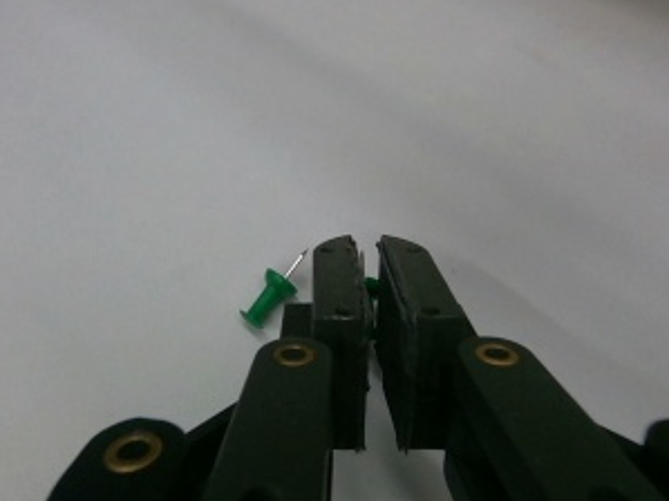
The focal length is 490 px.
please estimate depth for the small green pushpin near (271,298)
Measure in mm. About 115 mm from the camera.
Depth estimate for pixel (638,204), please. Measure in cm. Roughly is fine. I'd estimate 12 cm.
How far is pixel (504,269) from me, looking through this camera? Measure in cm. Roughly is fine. 12 cm or so.
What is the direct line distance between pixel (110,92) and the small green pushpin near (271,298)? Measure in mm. It comes to 92 mm.
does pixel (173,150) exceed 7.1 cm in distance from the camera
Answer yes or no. yes
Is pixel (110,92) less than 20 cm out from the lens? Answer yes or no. yes
